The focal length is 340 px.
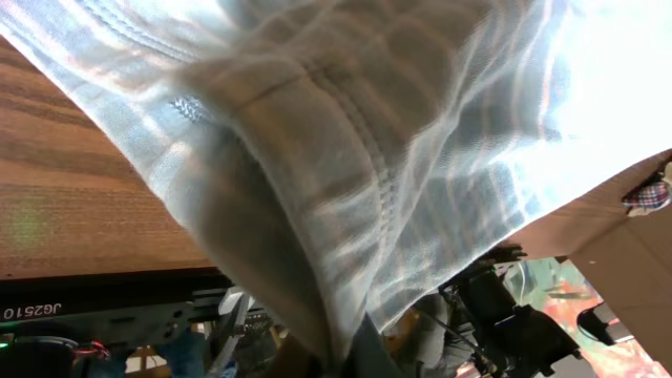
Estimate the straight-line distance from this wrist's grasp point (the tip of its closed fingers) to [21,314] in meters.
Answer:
0.201

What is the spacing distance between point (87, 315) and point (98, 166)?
3.95 inches

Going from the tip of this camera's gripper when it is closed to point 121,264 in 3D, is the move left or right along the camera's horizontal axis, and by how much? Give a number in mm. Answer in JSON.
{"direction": "left", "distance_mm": 141}

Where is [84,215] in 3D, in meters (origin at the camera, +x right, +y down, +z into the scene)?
(-0.135, 0.014, 0.181)

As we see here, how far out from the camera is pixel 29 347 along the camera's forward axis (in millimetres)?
182

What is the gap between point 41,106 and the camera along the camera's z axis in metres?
0.132

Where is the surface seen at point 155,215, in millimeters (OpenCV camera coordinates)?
(-107, 15, 200)

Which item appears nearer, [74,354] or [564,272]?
[74,354]

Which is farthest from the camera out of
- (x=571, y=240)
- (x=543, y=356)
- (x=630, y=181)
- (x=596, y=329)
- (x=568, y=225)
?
(x=596, y=329)

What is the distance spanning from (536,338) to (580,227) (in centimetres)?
34.1

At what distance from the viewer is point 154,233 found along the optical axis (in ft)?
0.697

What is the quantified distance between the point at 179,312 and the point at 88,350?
52mm

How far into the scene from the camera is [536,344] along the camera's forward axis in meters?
0.402

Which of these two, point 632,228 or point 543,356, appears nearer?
point 543,356

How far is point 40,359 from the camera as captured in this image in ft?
0.594

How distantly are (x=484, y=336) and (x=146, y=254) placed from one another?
0.405m

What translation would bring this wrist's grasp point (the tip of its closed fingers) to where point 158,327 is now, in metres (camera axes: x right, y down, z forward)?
(-0.125, 0.063, 0.143)

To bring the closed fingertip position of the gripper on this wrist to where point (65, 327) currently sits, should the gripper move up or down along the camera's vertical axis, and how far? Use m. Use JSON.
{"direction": "down", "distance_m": 0.045}

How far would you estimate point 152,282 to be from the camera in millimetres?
239

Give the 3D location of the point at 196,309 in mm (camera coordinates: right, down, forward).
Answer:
(-99, 84, 239)

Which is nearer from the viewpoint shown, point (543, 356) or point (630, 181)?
point (543, 356)

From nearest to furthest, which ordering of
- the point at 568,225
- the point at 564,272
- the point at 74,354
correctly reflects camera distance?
the point at 74,354 → the point at 568,225 → the point at 564,272

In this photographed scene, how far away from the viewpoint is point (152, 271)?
241mm

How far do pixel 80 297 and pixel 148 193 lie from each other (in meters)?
0.089

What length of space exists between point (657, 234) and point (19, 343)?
3.322 ft

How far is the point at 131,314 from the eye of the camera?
0.216m

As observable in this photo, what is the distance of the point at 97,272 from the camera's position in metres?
0.220
